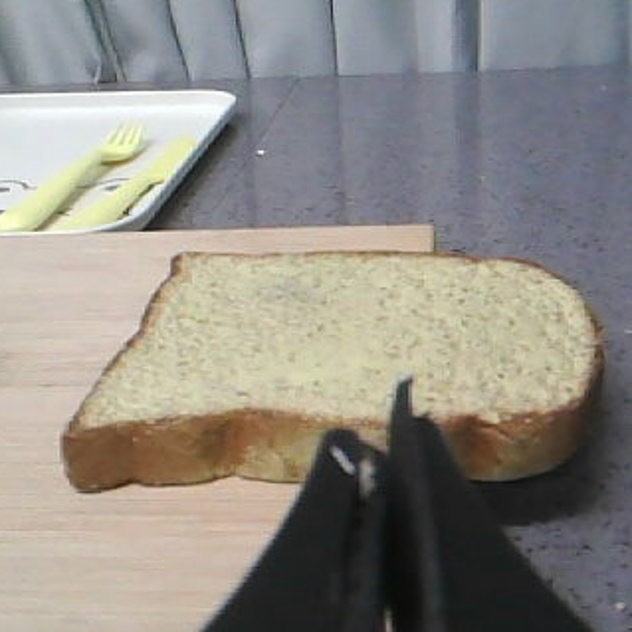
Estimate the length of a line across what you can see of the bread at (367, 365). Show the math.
Real size ≈ 14.0 cm
Edges: (101, 373), (602, 359)
Size in pixels = sqrt((602 - 101)^2 + (373 - 359)^2) = 501 px
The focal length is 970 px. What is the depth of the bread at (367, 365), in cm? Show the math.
Distance from the camera = focal length * real size / size in pixels = 970 * 14.0 / 501 = 27.1 cm
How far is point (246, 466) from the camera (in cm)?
25.4
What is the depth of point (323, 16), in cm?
76.4
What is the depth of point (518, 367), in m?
0.267
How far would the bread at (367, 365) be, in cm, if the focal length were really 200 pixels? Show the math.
Distance from the camera = focal length * real size / size in pixels = 200 * 14.0 / 501 = 5.6 cm
